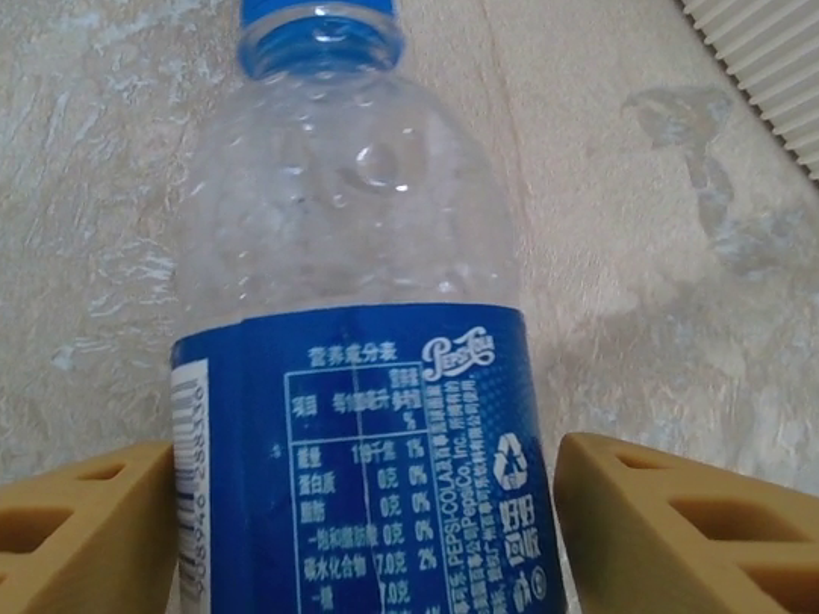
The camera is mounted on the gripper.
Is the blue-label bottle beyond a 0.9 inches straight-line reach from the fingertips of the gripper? Yep.
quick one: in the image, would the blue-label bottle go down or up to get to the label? down
